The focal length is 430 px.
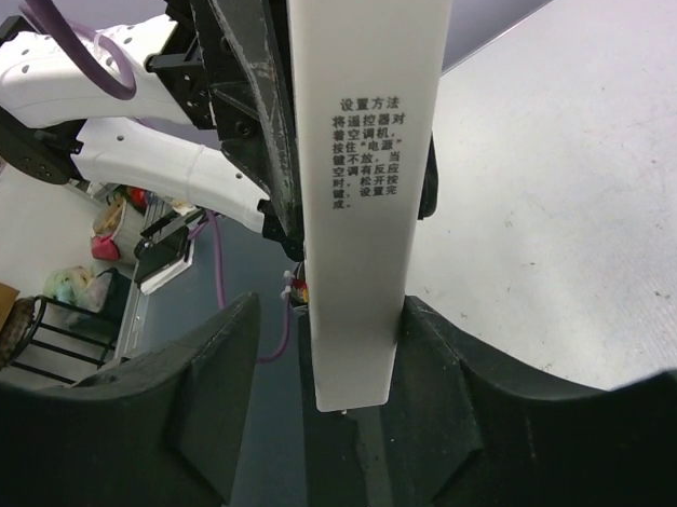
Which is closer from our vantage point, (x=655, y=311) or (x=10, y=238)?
(x=655, y=311)

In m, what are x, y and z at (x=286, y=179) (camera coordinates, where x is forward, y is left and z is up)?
(0.109, 0.013, 0.019)

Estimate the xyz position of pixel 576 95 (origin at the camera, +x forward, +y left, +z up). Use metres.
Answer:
(0.455, -0.256, 0.171)

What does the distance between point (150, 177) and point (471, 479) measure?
41.9 centimetres

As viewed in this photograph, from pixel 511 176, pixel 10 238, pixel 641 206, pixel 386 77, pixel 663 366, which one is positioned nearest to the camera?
pixel 386 77

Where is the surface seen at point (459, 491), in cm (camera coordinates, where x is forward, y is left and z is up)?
(8.0, -2.3, -4.5)

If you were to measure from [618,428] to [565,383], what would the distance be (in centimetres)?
3.8

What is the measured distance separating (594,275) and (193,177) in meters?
0.377

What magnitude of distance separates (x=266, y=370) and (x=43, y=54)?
0.396 metres

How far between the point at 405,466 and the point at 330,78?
0.373 m

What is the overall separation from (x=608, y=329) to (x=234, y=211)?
1.153ft

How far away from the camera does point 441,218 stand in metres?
0.487

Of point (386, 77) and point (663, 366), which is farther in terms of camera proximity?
point (663, 366)

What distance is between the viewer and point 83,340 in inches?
82.09

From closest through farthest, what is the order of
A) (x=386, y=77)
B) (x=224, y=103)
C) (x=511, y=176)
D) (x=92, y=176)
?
1. (x=386, y=77)
2. (x=224, y=103)
3. (x=92, y=176)
4. (x=511, y=176)

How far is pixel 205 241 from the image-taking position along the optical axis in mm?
799

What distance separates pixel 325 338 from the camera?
0.458 ft

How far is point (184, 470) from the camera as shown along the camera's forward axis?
0.076m

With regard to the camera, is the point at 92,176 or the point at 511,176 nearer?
the point at 92,176

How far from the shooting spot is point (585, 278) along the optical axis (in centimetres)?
36.0

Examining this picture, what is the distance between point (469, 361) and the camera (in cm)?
8.7

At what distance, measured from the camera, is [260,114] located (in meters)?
0.116

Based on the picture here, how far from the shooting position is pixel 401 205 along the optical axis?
0.107 metres
